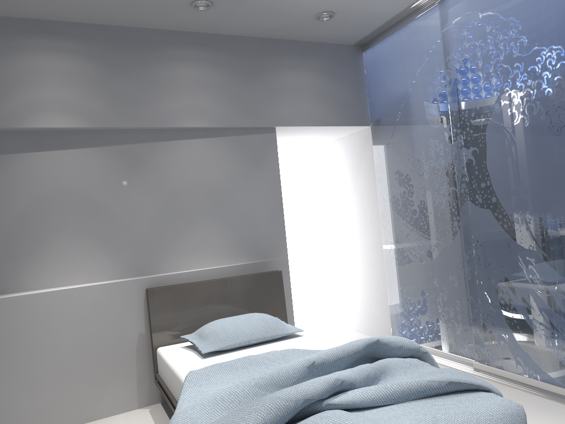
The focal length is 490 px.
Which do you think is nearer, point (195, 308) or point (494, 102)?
point (494, 102)

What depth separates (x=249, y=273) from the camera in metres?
3.91

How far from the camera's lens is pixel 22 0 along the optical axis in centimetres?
309

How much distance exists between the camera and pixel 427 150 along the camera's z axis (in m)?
3.81

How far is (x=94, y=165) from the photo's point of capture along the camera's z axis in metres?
3.54

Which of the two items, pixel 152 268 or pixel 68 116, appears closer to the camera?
pixel 68 116

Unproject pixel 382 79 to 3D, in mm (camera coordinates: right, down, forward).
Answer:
(868, -1152, 4267)

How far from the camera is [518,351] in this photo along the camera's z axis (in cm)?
314

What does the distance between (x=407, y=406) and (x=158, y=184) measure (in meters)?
2.51

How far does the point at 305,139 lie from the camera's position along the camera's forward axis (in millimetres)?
4922

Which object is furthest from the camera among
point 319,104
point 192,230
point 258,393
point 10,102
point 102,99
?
point 319,104

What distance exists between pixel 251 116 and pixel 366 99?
1175 mm

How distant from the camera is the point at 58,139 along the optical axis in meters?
3.45

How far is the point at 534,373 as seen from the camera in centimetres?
305

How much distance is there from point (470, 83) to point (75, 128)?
2.77m

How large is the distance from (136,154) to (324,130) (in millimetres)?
1710

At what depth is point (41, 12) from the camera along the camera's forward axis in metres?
3.28

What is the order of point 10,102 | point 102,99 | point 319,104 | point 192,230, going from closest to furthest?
point 10,102 → point 102,99 → point 192,230 → point 319,104

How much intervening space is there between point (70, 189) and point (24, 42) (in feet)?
3.37

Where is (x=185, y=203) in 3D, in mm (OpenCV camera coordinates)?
(-749, -62, 3783)

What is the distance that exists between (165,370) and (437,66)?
2855 millimetres

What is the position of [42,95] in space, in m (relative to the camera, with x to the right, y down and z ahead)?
(-1.64, -0.80, 3.35)
